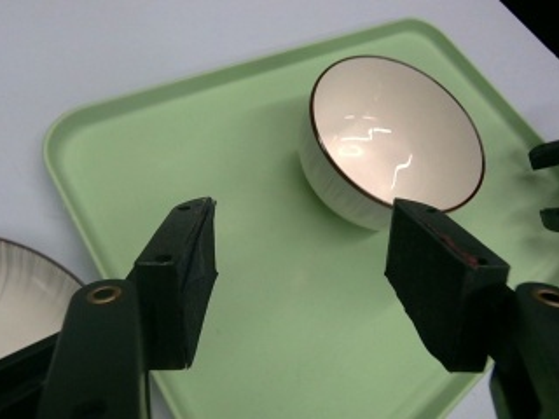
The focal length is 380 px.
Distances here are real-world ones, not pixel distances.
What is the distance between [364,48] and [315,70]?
0.07 m

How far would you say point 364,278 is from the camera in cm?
30.0

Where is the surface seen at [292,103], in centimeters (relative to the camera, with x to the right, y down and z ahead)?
(1.1, -9.5, 34.3)

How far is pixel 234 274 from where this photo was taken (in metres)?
0.27

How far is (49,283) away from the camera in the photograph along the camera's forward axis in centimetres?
20.8

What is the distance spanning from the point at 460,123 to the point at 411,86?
0.05 metres

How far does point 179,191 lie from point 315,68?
188mm

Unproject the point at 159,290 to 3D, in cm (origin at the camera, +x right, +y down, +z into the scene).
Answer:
(-2.3, 1.6, 7.3)

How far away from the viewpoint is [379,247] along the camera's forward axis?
12.38 inches

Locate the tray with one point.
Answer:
(271,322)

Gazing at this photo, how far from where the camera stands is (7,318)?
0.20 metres

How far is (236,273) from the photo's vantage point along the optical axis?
0.27 metres

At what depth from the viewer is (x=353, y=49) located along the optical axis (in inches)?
15.52

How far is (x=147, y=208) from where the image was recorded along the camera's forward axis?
0.27 m

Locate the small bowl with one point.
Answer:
[393,138]
